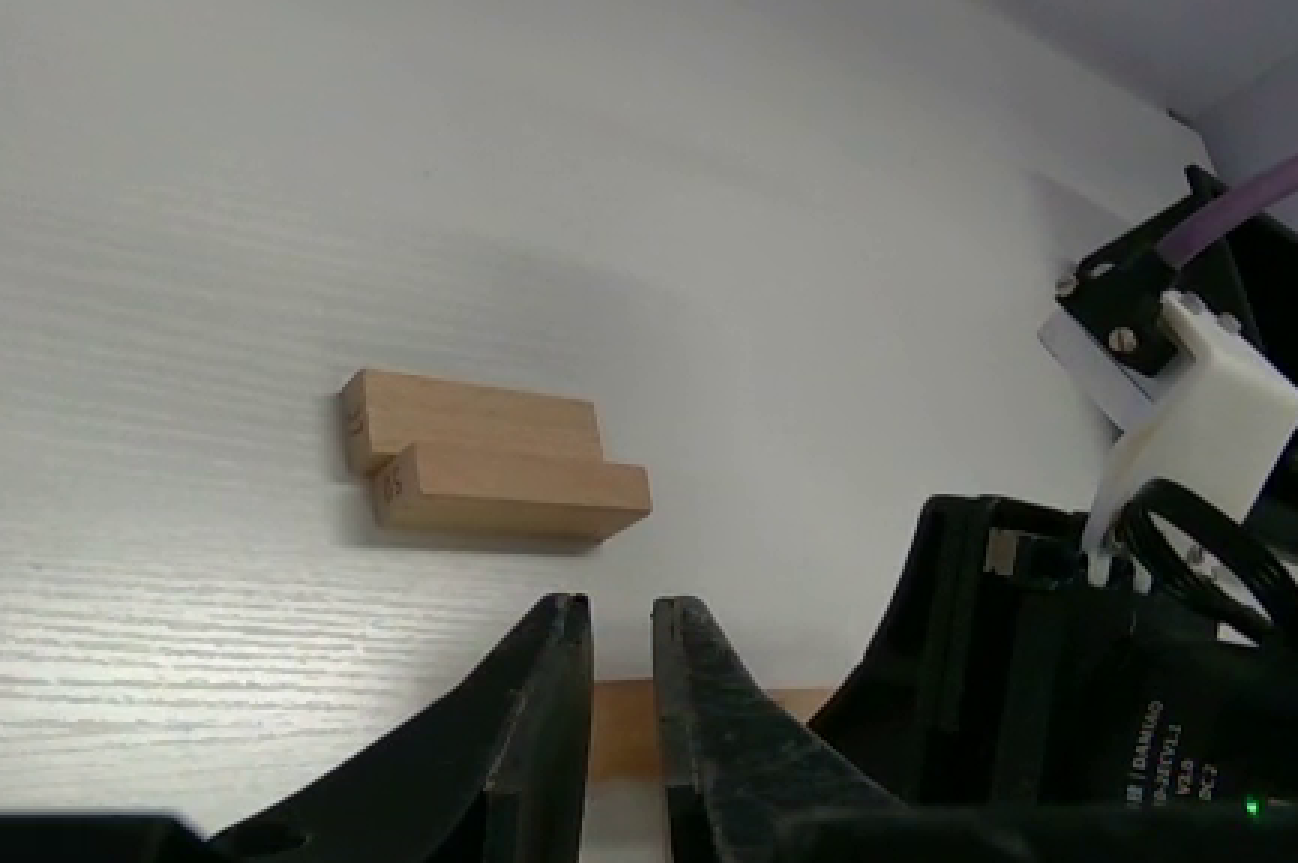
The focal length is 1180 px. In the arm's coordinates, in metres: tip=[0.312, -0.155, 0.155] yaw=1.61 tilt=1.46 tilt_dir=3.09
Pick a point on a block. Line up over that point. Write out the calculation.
Block: pixel (391, 412)
Going straight down, the gripper lands at: (217, 849)
Offset right in the image ≈ 0.018 m
Offset up in the image ≈ 0.112 m
Image right, in the arm's axes = (cos(yaw), sin(yaw)) = (cos(1.61), sin(1.61)) = (-0.039, 0.999)
Image up, in the arm's axes = (-sin(yaw), cos(yaw)) = (-0.999, -0.039)
Move = offset right · image right + offset up · image up = 0.018 · (-0.039, 0.999) + 0.112 · (-0.999, -0.039) = (-0.113, 0.014) m
New position = tip + move = (0.312, -0.155) + (-0.113, 0.014) = (0.199, -0.141) m
Distance to move = √((-0.113)² + 0.014²) = 0.114 m
Lined up to begin with (within 0.02 m)? 0.114 ≥ 0.02, so no
